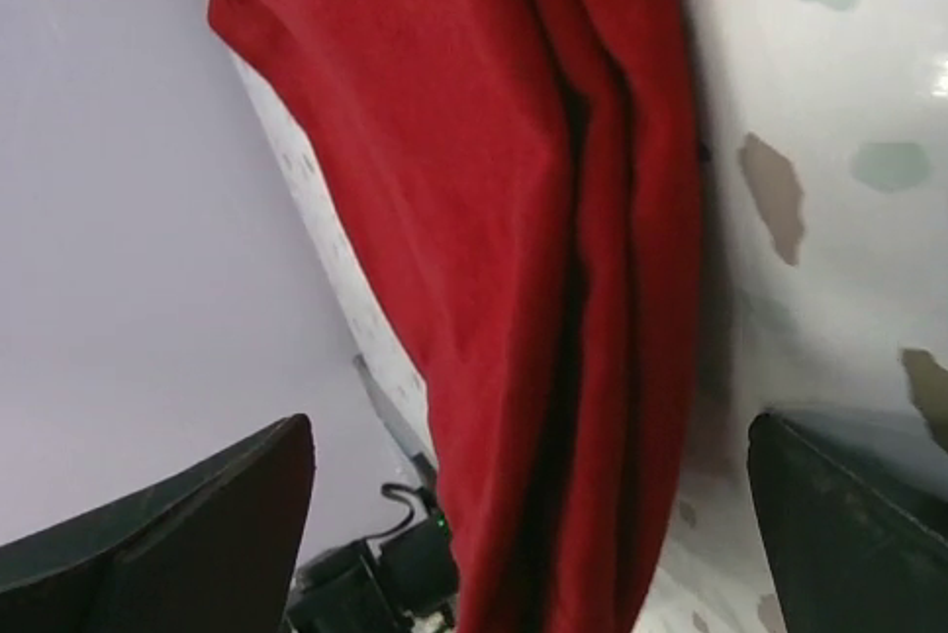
Straight-line range from the fingertips to the red cloth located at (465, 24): 7.4 centimetres.
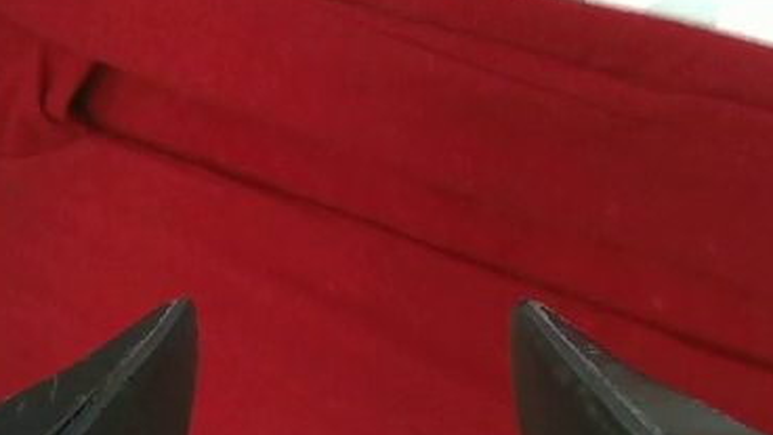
Straight-line range from the fingertips to the red cloth located at (22, 99): 20.8 centimetres.
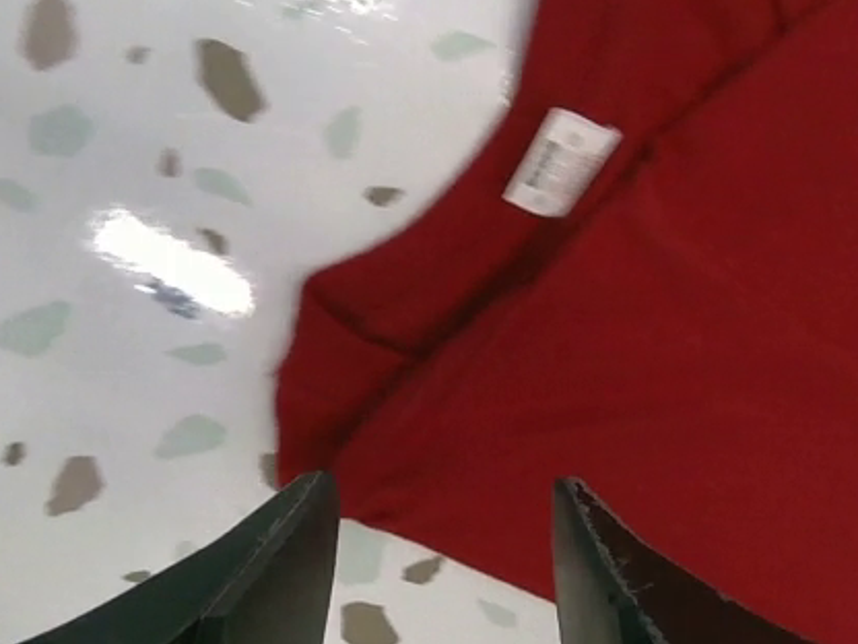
Straight-line range from the fingertips to the red cloth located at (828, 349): 13.8 centimetres.
